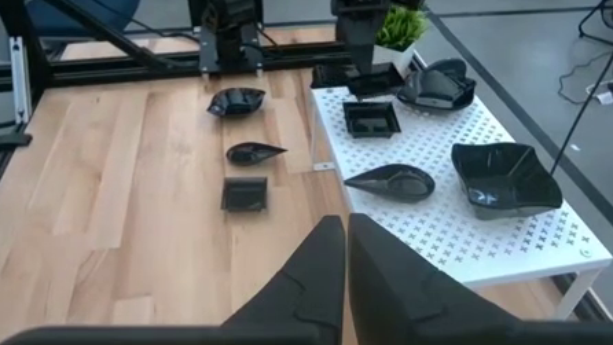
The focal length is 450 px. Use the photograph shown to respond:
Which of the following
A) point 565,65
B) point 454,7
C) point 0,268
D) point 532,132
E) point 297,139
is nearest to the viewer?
point 0,268

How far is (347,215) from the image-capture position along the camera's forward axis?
62.3cm

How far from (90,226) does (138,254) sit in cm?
9.0

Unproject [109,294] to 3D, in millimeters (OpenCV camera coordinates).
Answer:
(-230, 143, 524)

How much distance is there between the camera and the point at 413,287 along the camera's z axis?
2.72 inches

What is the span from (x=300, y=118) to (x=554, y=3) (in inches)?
136.90

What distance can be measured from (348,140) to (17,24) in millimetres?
633

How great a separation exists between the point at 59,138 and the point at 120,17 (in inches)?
32.78

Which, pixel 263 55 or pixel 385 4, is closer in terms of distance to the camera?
pixel 385 4

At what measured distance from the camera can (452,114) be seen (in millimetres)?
557

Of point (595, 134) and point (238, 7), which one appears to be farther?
point (595, 134)

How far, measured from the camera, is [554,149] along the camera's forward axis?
2.127 m

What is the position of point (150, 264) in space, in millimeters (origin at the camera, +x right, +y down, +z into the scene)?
(-193, 113, 554)

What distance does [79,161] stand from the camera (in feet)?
2.265

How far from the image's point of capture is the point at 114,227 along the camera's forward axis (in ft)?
1.959

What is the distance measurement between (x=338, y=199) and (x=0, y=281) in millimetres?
436

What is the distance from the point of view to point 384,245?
8.6cm

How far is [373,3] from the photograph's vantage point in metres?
0.493

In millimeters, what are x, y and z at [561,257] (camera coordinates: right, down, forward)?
(231, 77, 404)

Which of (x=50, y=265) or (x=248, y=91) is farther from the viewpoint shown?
(x=248, y=91)

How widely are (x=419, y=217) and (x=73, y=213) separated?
0.466m

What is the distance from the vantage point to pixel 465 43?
9.527ft

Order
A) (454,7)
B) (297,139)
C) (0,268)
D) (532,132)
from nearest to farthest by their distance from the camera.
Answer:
(0,268)
(297,139)
(532,132)
(454,7)
